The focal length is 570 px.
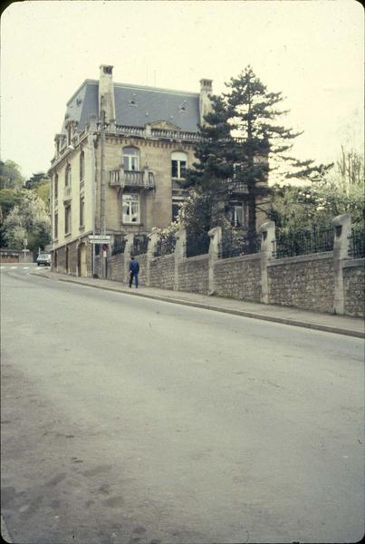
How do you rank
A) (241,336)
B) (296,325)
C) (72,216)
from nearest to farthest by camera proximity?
(241,336) → (296,325) → (72,216)

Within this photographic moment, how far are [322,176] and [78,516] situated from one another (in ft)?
111

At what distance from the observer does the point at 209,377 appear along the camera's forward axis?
8.02 meters

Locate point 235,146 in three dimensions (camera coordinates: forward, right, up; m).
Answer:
(35.34, 3.23, 7.71)

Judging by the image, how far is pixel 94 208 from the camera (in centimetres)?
4072

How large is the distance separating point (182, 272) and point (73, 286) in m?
5.80

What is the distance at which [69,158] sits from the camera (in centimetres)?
4166

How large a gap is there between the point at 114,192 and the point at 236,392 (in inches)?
1516

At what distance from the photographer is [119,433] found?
17.4 ft

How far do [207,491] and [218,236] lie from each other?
2281cm

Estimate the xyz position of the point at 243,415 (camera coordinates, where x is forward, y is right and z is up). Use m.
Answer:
(6.12, 0.65, -1.53)

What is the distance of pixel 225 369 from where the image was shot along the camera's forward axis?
8703mm

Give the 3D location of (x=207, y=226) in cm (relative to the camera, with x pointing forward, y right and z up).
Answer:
(3775, 167, 300)

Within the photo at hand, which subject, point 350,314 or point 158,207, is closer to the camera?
point 350,314

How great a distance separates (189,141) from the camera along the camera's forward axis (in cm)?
4681

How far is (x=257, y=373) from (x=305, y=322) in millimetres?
8011

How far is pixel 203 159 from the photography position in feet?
123

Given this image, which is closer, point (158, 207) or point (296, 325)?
point (296, 325)

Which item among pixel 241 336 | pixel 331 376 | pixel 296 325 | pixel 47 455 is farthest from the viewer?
pixel 296 325

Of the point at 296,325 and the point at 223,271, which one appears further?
the point at 223,271

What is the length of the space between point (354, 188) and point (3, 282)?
2112 cm

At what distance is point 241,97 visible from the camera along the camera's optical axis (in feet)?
113

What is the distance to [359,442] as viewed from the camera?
540 centimetres
